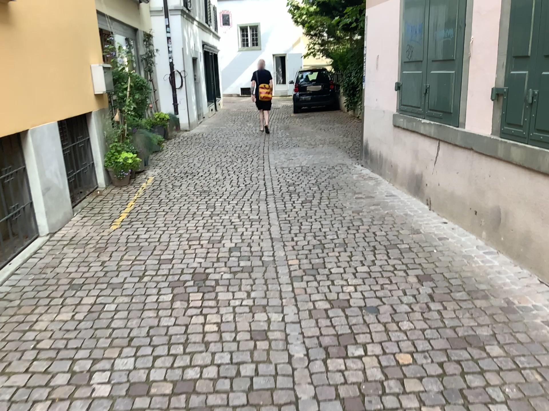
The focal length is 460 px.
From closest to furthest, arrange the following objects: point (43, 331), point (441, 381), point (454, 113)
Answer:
point (441, 381) → point (43, 331) → point (454, 113)

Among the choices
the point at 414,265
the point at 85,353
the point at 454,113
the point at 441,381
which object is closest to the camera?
the point at 441,381

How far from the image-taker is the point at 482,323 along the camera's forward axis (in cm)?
261

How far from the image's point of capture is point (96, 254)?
380 cm

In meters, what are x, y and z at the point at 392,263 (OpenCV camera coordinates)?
(0.93, 0.44, 3.47)

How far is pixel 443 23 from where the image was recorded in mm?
4094

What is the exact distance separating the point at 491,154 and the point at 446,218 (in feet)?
3.12

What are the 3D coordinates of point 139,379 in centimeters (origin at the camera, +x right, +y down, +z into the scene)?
(-65, 86, 226)

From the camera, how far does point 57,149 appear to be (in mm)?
4480

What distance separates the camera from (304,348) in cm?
249

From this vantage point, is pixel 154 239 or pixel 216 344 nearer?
pixel 216 344

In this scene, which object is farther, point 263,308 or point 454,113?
point 454,113

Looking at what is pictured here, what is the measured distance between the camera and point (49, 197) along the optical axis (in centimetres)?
434

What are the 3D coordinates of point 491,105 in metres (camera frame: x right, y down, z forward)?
(1.69, -0.77, 3.49)

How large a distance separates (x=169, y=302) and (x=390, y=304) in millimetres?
1430

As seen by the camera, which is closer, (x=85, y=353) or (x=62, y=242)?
(x=85, y=353)

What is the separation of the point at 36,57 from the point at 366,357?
3.76m

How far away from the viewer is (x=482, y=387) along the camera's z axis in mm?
2119

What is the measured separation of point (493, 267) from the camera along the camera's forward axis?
3.28m

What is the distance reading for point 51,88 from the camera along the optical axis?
4.34 metres

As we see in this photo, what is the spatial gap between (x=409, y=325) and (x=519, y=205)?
132 centimetres

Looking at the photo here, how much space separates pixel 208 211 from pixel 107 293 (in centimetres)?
188

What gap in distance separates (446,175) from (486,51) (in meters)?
1.19
